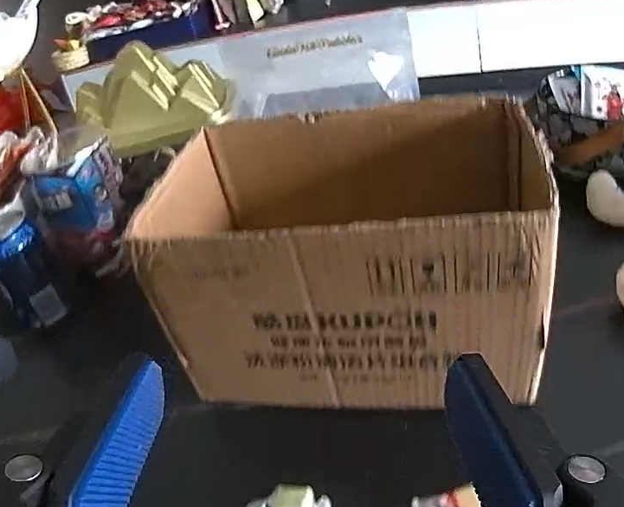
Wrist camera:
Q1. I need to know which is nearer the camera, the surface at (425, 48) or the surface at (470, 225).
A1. The surface at (470, 225), it seems.

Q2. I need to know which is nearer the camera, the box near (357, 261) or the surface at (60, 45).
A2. The box near (357, 261), it seems.

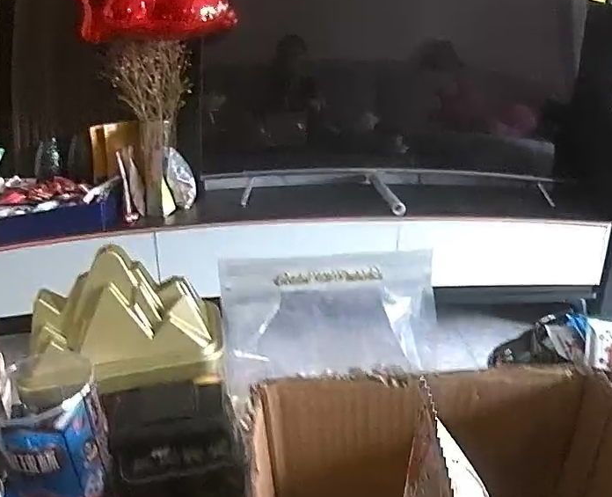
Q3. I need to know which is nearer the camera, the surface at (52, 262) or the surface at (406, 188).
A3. The surface at (52, 262), it seems.

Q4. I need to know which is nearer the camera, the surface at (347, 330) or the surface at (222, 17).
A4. The surface at (347, 330), it seems.

